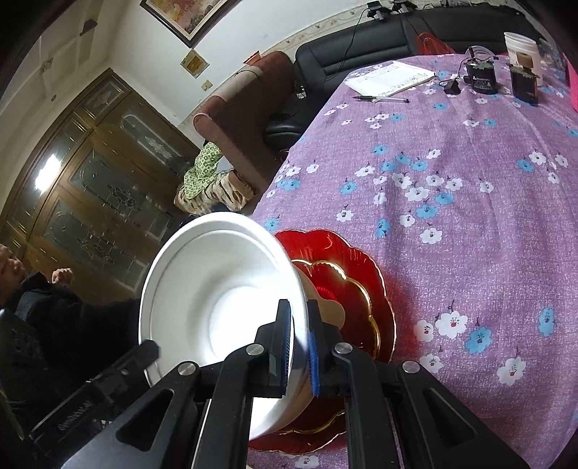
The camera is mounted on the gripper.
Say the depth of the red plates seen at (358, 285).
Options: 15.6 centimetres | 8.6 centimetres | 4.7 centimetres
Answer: 15.6 centimetres
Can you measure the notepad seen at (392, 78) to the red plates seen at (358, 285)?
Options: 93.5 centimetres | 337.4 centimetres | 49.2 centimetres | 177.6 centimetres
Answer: 49.2 centimetres
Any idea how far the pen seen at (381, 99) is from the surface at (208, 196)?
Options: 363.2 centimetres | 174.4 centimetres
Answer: 174.4 centimetres
